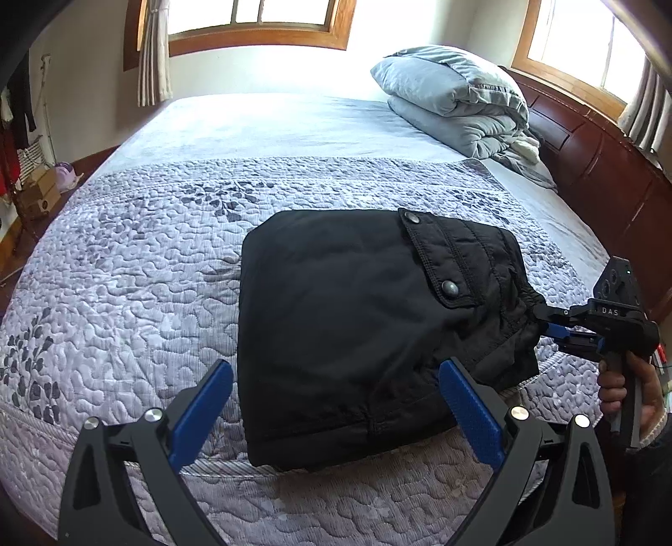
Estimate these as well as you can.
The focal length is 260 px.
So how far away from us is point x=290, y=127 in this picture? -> ~75.8 cm.
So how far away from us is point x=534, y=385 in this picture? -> ~26.7 cm.
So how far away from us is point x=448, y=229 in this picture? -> ~25.4 cm.
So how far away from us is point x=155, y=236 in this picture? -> ~32.6 cm.
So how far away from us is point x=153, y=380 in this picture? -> ~19.5 cm.
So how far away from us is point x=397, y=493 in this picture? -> ~17.6 cm.
